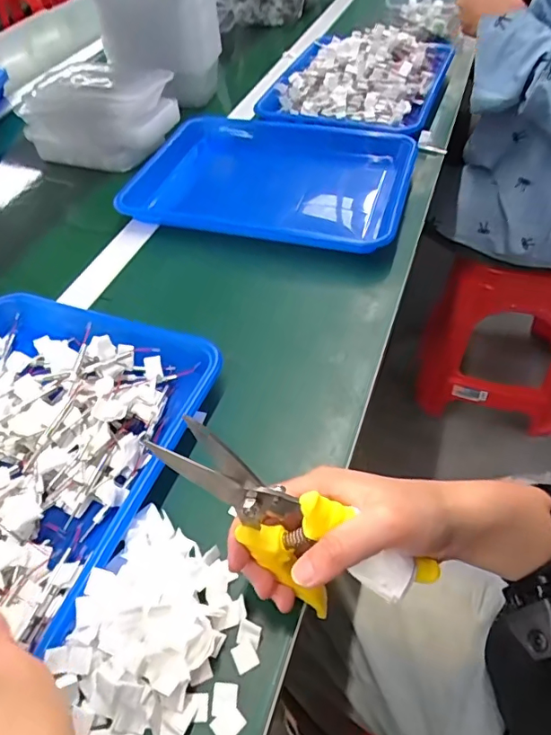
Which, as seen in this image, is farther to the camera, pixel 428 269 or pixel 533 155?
pixel 428 269

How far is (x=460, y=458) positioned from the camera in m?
1.288

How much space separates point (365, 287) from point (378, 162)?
25.6cm

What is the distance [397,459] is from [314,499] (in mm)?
1107

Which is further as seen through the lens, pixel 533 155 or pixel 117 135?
pixel 533 155

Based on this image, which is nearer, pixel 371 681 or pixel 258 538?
pixel 258 538

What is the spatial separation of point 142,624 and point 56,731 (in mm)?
92

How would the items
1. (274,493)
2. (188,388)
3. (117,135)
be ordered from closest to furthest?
(274,493)
(188,388)
(117,135)

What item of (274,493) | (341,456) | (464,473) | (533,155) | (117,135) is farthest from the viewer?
(464,473)

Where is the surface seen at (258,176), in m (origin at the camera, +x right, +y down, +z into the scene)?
(-0.026, -0.284, 0.748)

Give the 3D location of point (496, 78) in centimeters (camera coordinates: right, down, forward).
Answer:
(32.5, -42.4, 73.8)

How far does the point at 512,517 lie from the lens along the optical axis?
0.302 meters

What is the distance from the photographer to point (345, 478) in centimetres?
29.2

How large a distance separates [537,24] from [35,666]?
0.905 m

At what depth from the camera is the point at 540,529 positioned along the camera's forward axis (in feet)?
1.004

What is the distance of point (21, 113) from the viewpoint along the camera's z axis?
2.274 ft

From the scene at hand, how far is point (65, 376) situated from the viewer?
1.378 feet

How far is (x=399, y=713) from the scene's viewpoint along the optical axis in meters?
0.458

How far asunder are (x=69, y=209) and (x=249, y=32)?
65.5 centimetres

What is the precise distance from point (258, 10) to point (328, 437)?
3.323 ft

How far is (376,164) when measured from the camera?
0.685 metres

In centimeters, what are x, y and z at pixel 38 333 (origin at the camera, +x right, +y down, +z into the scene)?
(-23.6, -3.3, 50.0)

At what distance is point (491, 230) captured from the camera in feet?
2.962
